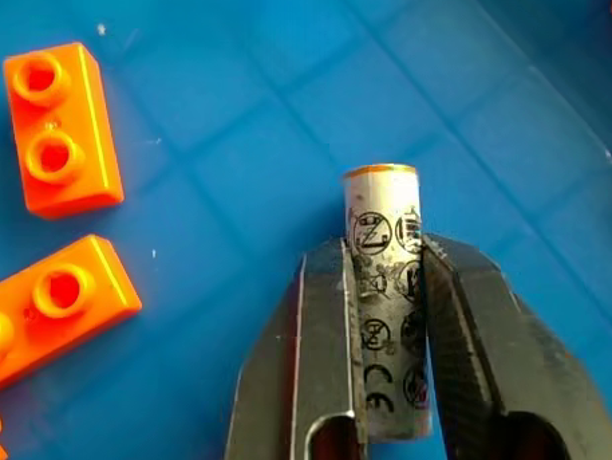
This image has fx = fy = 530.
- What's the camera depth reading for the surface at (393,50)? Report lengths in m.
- About 0.113 m from the camera.
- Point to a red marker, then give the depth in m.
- I can't answer that: there isn't a red marker in the photo.
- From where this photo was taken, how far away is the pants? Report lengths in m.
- This photo doesn't show any pants.
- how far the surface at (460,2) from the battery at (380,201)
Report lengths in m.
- My estimate is 0.055 m.
